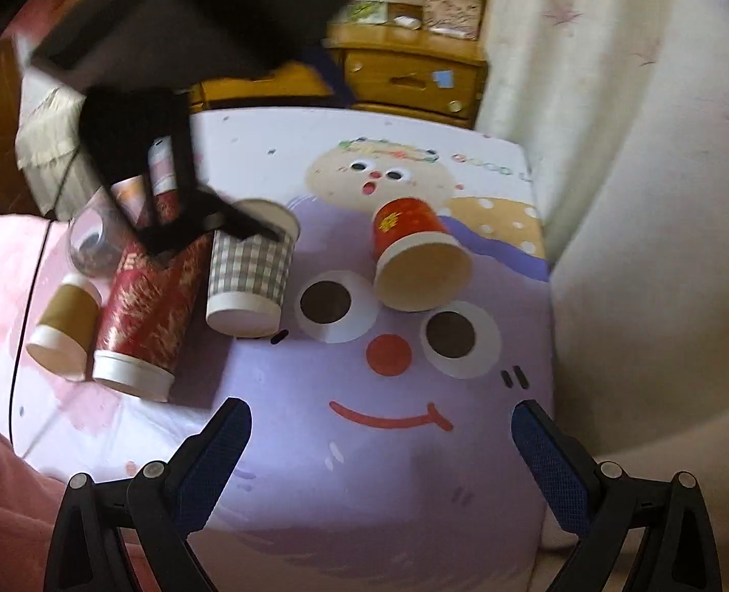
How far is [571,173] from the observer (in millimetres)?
274

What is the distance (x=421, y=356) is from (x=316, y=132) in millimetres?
381

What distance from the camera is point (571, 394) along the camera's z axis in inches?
8.06

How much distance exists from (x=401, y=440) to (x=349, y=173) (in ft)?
1.002

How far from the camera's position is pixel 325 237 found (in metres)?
0.304

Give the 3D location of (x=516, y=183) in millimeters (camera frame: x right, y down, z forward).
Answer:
(202, -155, 372)

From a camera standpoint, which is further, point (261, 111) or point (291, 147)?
point (261, 111)

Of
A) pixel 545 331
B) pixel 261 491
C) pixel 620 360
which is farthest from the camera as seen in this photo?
pixel 545 331

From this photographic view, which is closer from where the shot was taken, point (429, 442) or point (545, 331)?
point (429, 442)

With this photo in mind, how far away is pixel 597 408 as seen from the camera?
167 mm

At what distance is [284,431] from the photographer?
0.201 m

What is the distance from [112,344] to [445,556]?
27.3 cm

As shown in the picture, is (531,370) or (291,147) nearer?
(531,370)

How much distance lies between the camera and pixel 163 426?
7.73 inches

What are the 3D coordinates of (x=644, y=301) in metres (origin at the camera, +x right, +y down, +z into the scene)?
(0.161, 0.000, 0.129)

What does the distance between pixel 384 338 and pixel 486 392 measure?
0.090 meters

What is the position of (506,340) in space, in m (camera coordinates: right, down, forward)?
(0.118, 0.036, 0.241)

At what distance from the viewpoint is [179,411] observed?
205mm

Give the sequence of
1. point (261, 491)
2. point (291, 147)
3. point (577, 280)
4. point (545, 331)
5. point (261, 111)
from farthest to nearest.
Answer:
point (261, 111) → point (291, 147) → point (545, 331) → point (577, 280) → point (261, 491)

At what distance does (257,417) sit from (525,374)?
20.9 cm

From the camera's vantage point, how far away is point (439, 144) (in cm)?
42.0

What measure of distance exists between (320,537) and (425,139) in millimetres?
491

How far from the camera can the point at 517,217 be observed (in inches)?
12.99
